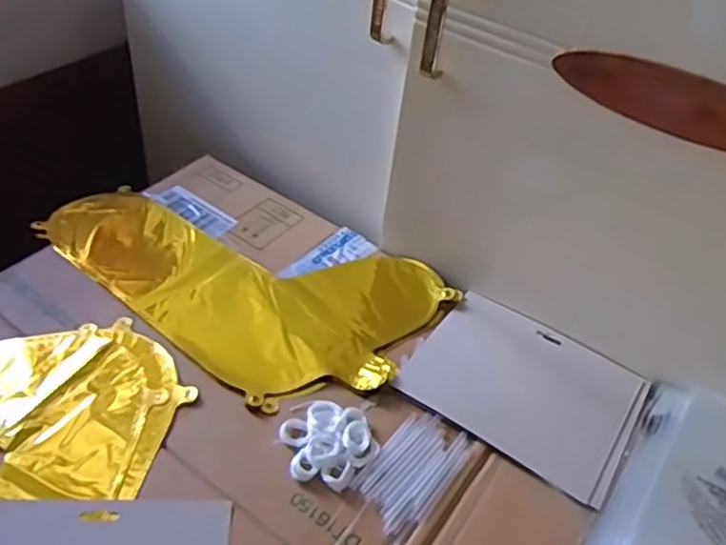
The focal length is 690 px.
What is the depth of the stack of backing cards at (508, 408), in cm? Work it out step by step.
Edges: (425, 338), (623, 454)
Real size: about 21.4 cm
Apparent size = sqrt((623 - 425)^2 + (454 - 338)^2) = 229 px
Depth = focal length * real size / apparent size = 690 * 21.4 / 229 = 64.5 cm
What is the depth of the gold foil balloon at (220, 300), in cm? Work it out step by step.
Edges: (32, 223), (432, 322)
Real size: about 42.9 cm
Apparent size = sqrt((432 - 32)^2 + (322 - 223)^2) = 412 px
Depth = focal length * real size / apparent size = 690 * 42.9 / 412 = 71.8 cm
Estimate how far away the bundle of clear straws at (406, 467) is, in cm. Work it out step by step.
Edges: (462, 433), (385, 533)
Real size: about 10.4 cm
Apparent size = sqrt((462 - 385)^2 + (533 - 433)^2) = 126 px
Depth = focal length * real size / apparent size = 690 * 10.4 / 126 = 57.0 cm
